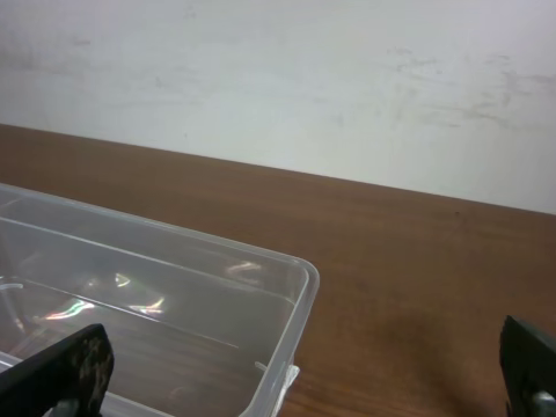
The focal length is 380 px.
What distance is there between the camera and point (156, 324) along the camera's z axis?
331 mm

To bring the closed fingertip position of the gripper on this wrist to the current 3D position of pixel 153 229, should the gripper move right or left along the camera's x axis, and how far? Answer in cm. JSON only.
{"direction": "left", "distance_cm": 9.5}

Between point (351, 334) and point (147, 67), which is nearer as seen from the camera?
point (351, 334)

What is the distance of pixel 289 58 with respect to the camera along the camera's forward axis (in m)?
0.57

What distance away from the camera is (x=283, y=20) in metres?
0.55

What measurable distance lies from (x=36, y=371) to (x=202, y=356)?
250 mm

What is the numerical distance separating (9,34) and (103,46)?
0.623 feet

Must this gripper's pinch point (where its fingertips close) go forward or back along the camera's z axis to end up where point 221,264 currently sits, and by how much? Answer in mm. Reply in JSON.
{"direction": "forward", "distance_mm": 177}

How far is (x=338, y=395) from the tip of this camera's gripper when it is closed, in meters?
0.22

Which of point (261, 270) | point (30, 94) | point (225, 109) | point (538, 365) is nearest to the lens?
point (538, 365)

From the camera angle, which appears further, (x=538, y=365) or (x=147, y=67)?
(x=147, y=67)

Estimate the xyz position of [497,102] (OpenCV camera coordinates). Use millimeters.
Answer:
(310, -150, 516)

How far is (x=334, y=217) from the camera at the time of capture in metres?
0.52

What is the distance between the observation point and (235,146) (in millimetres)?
659

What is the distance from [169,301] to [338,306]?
0.16 m

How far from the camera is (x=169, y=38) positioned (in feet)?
1.98

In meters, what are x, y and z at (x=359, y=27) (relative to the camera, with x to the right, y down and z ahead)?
(0.115, -0.255, 0.522)

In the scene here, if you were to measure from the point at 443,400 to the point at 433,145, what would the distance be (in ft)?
1.29

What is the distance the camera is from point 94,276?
12.75 inches

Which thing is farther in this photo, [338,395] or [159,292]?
[159,292]

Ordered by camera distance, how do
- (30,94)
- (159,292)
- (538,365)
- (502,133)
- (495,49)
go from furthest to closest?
(30,94) → (502,133) → (495,49) → (159,292) → (538,365)

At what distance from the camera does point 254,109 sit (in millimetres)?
619

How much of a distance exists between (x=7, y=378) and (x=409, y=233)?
1.559ft

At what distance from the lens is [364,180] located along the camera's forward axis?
62.2cm

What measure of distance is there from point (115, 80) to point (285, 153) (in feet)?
1.07

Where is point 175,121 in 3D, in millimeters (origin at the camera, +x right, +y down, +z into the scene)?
(-180, -154, 667)

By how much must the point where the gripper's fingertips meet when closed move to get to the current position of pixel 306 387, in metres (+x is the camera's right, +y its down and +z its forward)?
(0.019, 0.101, 0.188)
